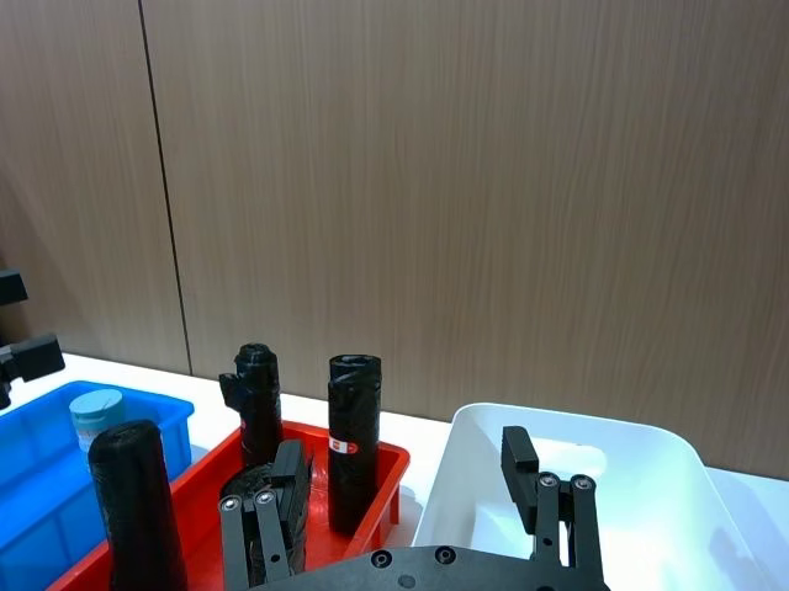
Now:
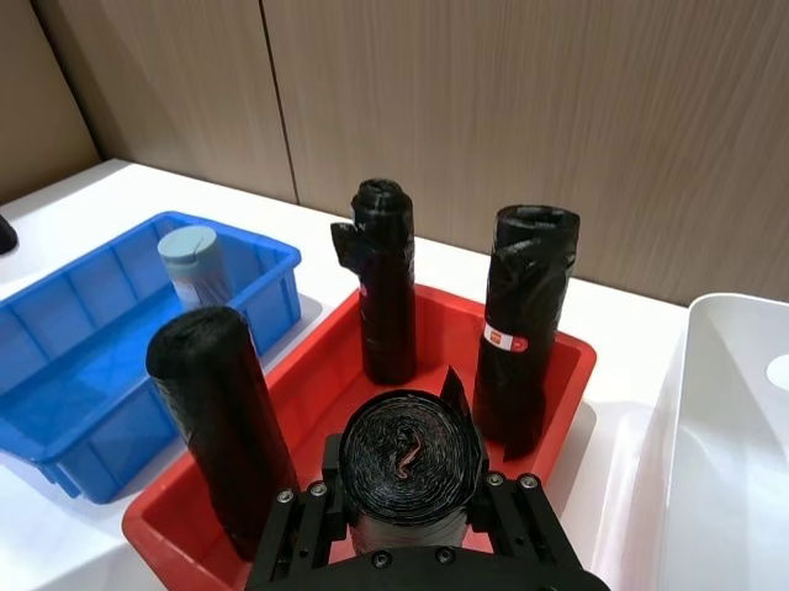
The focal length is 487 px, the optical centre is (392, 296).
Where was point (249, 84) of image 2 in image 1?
[157, 282]
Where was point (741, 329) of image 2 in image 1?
[494, 426]
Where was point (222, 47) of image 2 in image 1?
[137, 255]
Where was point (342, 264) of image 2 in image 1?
[227, 404]
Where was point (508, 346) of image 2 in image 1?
[345, 450]
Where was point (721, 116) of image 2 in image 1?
[478, 299]
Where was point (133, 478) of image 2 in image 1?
out of view
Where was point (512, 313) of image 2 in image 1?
[343, 425]
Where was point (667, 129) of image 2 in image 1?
[450, 308]
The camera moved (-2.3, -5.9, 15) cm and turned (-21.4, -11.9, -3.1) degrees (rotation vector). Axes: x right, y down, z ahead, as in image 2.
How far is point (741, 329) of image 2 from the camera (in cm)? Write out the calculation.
Match in image 1: (494, 426)
Lens distortion: small
Corrected for the turn = (494, 426) rotated by (21.4, 11.9, 3.1) degrees = (599, 251)
Shift in x = 599 - 741 = -142 px
Pixels from centre = 599 - 392 = 207 px
Depth = (focal length · move right - pixels from centre · move ahead) / shift = (487 · (-2.3) - 207 · 15) / (-142) = (-1120.1 - 3105) / (-142) = -4225.1 / (-142) = 29.8 cm
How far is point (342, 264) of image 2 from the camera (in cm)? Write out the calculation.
Match in image 1: (227, 404)
Lens distortion: small
Corrected for the turn = (227, 404) rotated by (21.4, 11.9, 3.1) degrees = (335, 213)
Shift in y = 213 - 264 = -51 px
Pixels from centre = 213 - 296 = -83 px
Depth = (focal length · move down - pixels from centre · move ahead) / shift = (487 · (-5.9) - (-83) · 15) / (-51) = (-2873.3 - (-1245)) / (-51) = -1628.3 / (-51) = 31.9 cm
